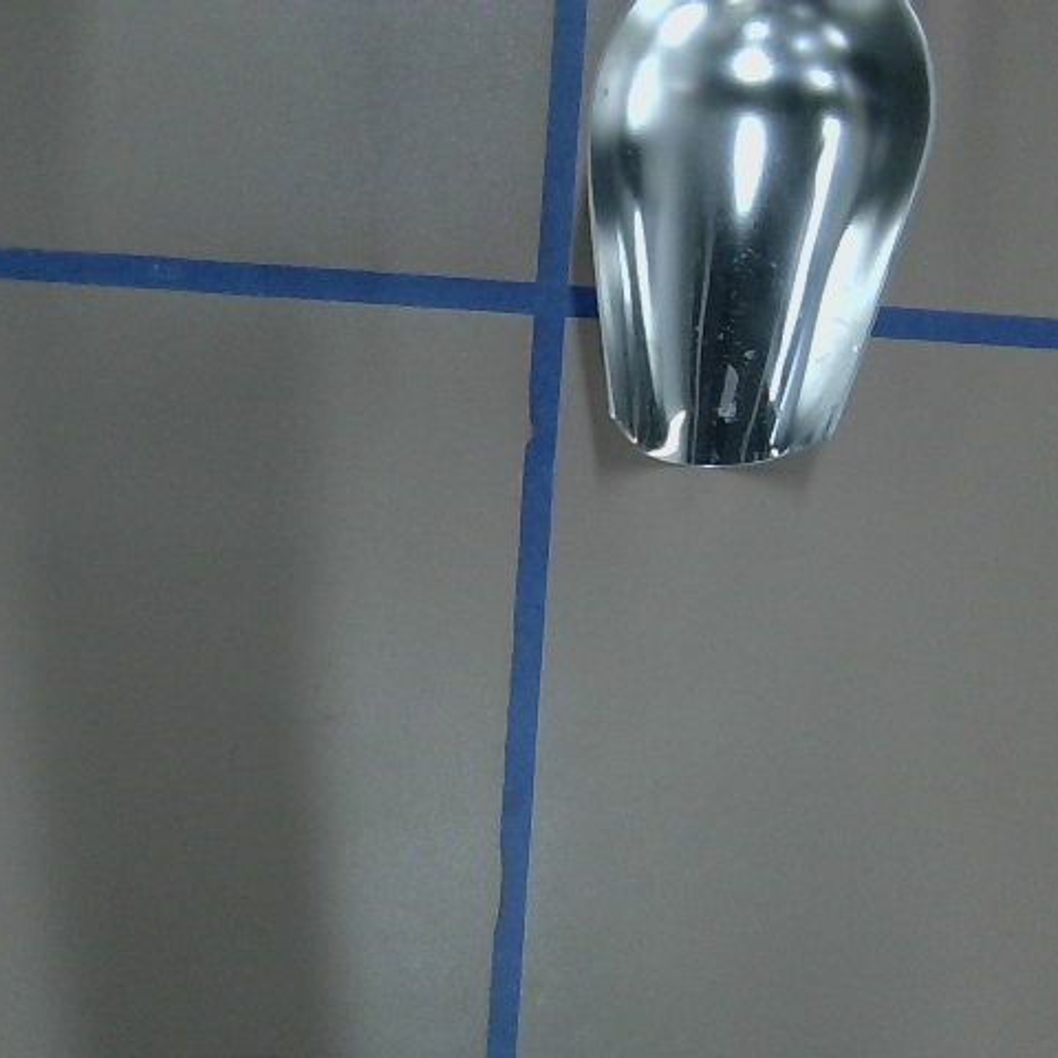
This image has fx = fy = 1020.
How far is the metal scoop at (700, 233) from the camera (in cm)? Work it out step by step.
True size ≈ 9.0 cm
Edges: (591, 233), (900, 233)
Size in pixels = 900 - 591 = 309 px
Depth = focal length · true size / size in pixels = 1020 · 9.0 / 309 = 29.7 cm
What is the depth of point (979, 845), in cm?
34.6
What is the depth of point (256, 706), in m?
0.328
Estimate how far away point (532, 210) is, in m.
0.319
